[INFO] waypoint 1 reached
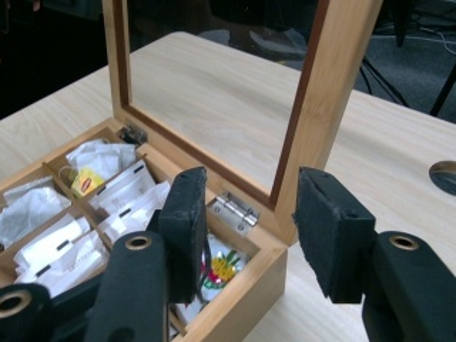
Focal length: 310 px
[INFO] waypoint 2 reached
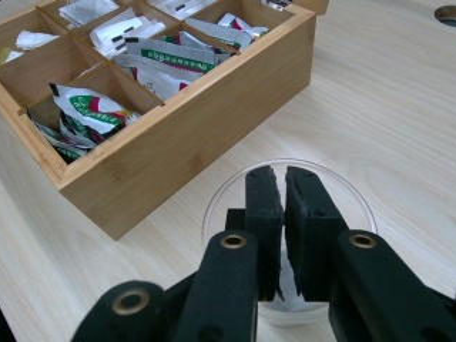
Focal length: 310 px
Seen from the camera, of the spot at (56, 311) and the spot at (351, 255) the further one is the spot at (56, 311).
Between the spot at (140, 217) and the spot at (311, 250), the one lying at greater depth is the spot at (140, 217).
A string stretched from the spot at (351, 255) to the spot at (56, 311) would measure 22.1 centimetres.
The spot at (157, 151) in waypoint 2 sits 21.4 centimetres from the camera.
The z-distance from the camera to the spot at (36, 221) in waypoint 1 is 24.7 centimetres.
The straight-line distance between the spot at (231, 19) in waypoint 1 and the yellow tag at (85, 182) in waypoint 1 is 18.9 centimetres.
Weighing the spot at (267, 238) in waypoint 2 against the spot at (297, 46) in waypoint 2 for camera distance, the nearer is the spot at (267, 238) in waypoint 2.
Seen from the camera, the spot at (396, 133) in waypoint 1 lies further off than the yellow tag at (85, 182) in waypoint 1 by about 9.0 centimetres.
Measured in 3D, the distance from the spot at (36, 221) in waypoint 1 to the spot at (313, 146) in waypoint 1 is 22.4 centimetres.
